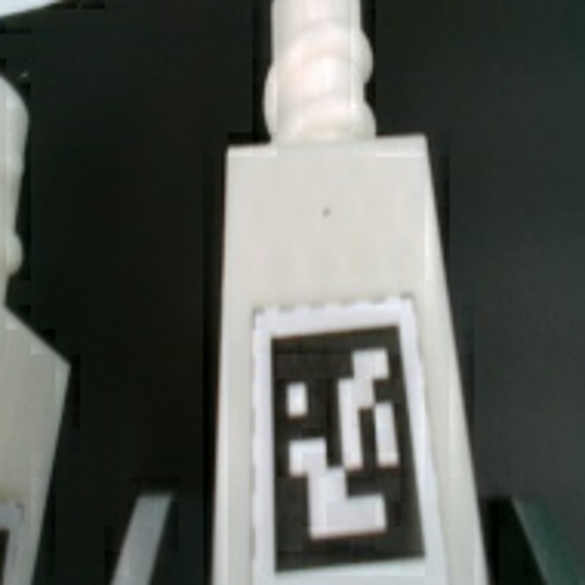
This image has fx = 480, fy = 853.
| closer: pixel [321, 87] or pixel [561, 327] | pixel [321, 87] |
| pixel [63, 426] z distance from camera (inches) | 4 |
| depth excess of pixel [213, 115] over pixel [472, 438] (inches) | 1 |
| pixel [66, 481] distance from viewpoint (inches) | 4 |
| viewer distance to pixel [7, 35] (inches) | 6 |
